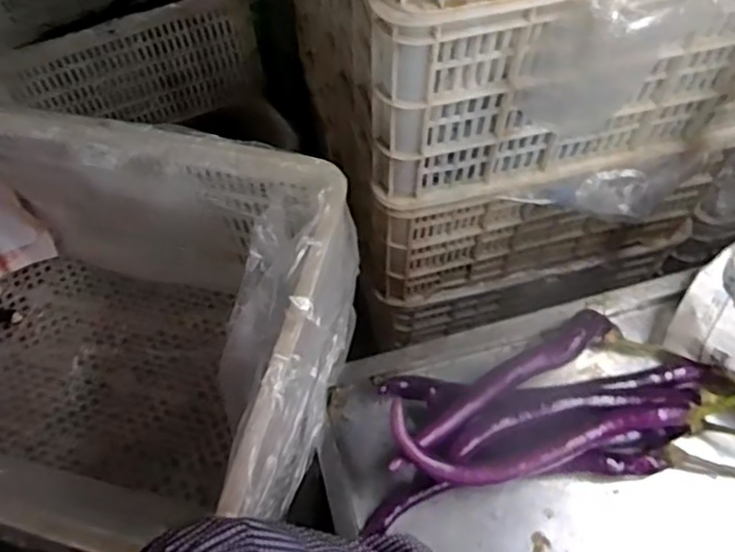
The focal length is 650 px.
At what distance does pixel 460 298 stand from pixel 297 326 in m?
0.705

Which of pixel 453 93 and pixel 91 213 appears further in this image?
pixel 91 213

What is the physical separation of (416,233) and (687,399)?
1.510ft

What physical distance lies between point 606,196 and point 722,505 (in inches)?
16.28

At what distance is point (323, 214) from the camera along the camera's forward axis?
0.669 m

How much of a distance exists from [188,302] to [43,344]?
22.5 centimetres

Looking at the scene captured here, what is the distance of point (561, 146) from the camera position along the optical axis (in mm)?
908

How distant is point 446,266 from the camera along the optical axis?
1.130 metres

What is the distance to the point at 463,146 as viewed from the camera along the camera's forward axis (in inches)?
32.75

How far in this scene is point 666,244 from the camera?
127.6 centimetres

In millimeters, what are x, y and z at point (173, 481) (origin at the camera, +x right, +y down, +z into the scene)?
(-253, 264, 853)

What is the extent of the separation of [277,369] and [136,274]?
0.529 metres

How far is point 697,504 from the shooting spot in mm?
651

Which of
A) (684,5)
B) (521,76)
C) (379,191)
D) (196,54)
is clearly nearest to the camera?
(684,5)

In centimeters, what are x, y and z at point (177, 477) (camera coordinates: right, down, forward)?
(-24.9, 25.9, 85.4)

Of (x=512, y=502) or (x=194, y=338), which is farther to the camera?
(x=194, y=338)

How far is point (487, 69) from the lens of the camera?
717 mm

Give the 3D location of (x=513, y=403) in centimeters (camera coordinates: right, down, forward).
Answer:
(13.8, 12.0, 64.1)

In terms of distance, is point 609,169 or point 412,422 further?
point 609,169

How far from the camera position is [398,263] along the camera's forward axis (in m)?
1.074

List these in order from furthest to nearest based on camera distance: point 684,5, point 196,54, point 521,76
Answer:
point 196,54, point 521,76, point 684,5

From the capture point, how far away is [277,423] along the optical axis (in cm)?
58.1

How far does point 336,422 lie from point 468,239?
0.480 meters
